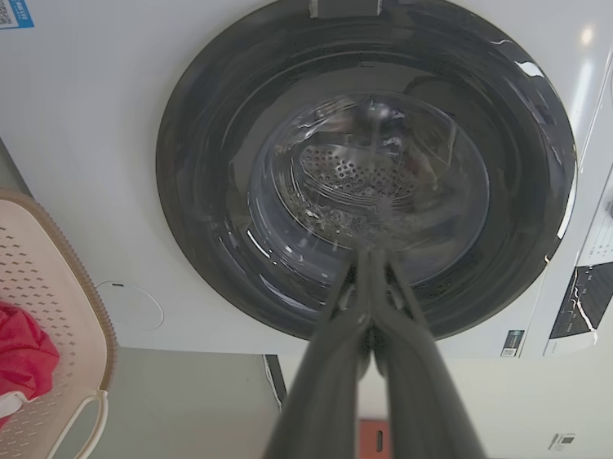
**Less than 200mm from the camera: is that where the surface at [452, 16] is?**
no

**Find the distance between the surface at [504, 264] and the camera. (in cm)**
I'd say 49.0cm.

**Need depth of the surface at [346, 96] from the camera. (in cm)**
Maybe 44.0cm.

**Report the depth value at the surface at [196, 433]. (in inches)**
Somewhere near 42.5in.

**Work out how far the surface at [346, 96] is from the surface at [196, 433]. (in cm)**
Roughly 98.2cm.

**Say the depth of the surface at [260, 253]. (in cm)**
Approximately 57.5cm.

